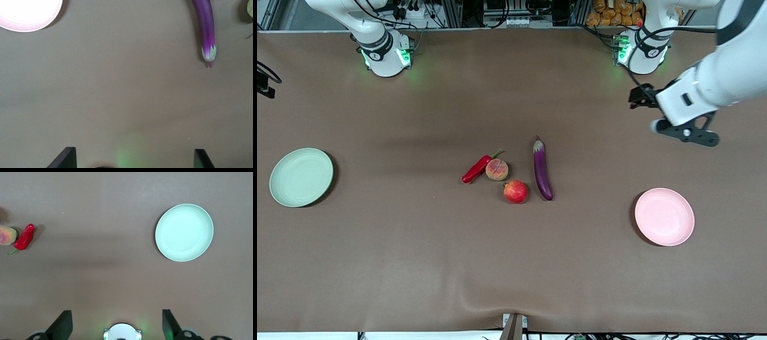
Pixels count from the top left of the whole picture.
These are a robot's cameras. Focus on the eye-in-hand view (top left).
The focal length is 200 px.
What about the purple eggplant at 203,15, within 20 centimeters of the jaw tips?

nope

